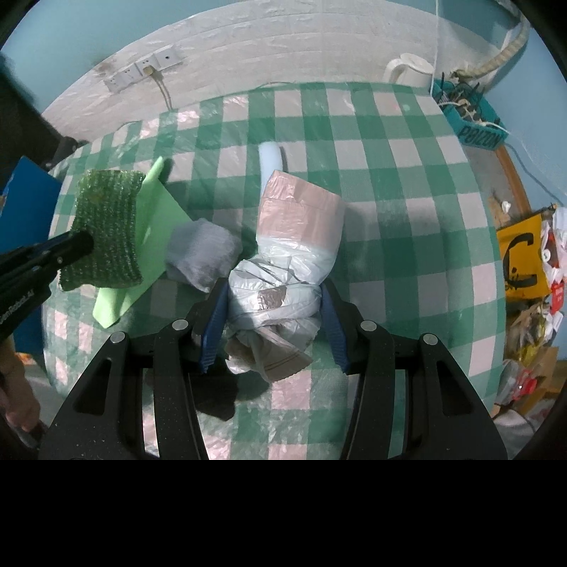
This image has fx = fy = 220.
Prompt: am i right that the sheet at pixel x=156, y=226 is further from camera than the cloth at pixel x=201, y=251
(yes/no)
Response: Yes.

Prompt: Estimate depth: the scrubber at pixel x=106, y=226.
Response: 14.0 cm.

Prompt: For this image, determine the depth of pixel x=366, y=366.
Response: 5.4 cm.

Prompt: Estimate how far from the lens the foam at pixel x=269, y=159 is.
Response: 19.4 cm.

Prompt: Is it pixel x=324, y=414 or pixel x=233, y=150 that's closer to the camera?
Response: Pixel x=324, y=414.

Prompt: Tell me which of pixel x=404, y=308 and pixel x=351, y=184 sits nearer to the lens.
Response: Pixel x=404, y=308.

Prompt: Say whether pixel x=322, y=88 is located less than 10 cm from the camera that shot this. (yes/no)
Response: No.

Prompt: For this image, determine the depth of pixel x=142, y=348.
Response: 6.2 cm.

